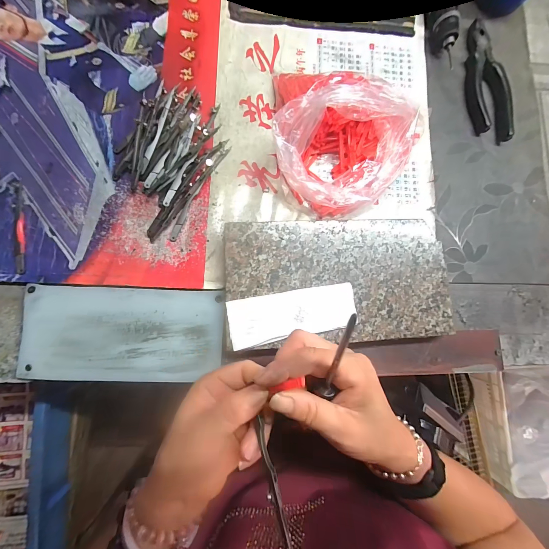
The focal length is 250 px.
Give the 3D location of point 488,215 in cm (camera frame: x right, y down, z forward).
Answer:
(27.2, -7.5, 31.8)

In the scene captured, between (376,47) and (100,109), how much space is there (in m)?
0.361

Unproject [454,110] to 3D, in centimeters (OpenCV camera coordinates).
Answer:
(24.3, -22.2, 33.9)

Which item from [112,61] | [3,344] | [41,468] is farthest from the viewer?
[41,468]

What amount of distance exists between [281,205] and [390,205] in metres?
0.135

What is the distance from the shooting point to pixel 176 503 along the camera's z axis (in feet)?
0.632

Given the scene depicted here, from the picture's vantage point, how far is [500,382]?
700mm

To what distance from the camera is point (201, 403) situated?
0.202 meters

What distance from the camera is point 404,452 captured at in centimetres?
19.5

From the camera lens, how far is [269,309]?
256 millimetres

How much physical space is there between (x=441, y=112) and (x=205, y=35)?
0.321 meters

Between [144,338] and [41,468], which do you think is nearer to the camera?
[144,338]

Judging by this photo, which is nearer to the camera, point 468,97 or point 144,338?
point 144,338

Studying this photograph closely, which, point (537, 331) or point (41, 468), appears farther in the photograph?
point (41, 468)

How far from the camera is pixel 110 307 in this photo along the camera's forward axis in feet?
0.853

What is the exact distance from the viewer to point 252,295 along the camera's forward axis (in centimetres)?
25.8

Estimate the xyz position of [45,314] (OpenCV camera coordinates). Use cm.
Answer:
(-23.4, 4.1, 25.6)

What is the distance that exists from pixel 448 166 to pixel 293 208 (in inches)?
8.37

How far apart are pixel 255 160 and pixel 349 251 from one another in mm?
157

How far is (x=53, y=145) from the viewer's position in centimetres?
28.4

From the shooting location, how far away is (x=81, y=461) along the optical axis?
17.17 inches

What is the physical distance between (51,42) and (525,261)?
0.638 m

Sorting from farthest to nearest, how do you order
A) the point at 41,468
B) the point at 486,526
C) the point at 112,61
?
1. the point at 41,468
2. the point at 112,61
3. the point at 486,526
